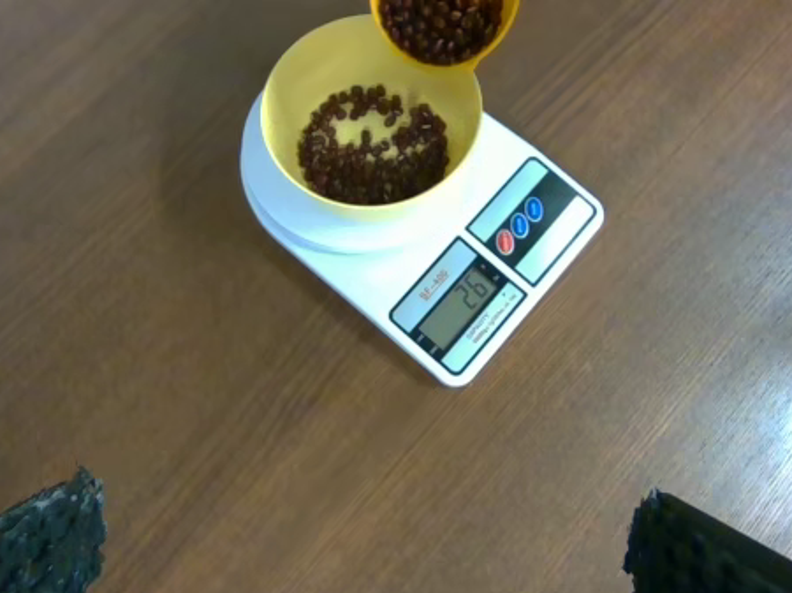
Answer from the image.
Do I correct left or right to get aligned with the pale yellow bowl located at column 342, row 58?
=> left
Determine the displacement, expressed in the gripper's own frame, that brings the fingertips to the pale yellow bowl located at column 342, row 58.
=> left 0.8 in / up 2.4 in / forward 11.9 in
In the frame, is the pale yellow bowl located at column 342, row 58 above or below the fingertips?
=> above
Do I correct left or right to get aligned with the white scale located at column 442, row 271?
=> right
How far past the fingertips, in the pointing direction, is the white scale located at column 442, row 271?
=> 10.0 in
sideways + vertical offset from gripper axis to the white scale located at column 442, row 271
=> right 1.6 in / down 2.2 in
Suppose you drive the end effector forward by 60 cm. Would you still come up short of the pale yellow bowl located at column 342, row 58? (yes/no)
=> no
